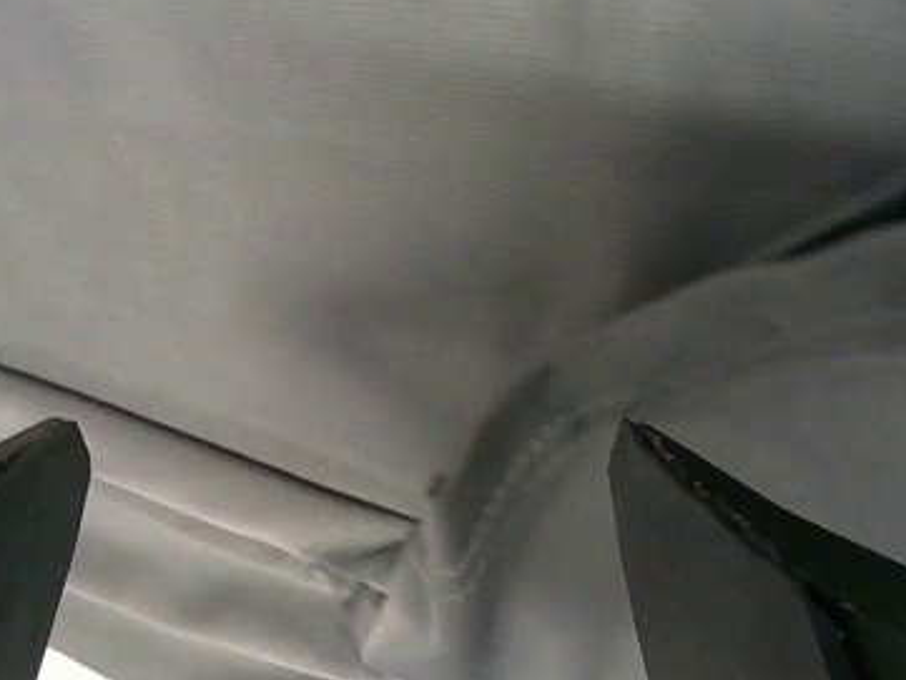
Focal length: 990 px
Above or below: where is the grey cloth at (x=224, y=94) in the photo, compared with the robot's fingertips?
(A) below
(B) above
B
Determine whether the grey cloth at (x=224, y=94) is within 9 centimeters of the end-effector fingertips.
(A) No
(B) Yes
B
